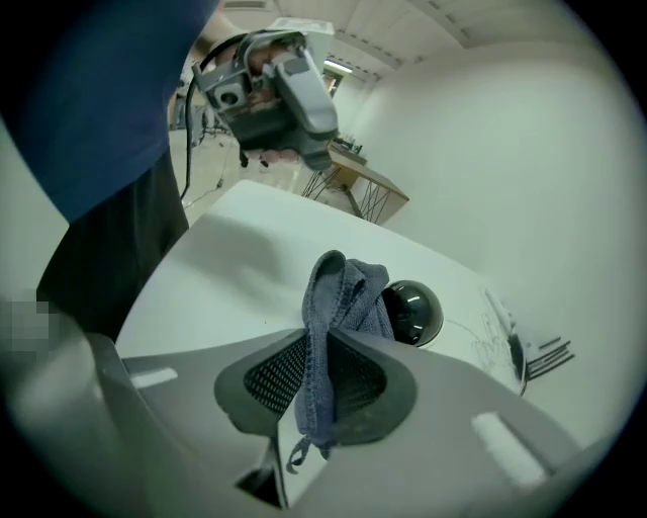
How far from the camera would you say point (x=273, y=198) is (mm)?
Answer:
336
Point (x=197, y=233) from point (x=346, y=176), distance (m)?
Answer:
2.877
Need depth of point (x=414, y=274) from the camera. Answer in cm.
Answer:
34.4
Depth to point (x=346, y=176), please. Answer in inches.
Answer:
103.1
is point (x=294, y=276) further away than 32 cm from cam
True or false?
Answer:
false
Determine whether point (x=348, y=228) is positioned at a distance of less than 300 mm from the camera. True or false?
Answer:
false
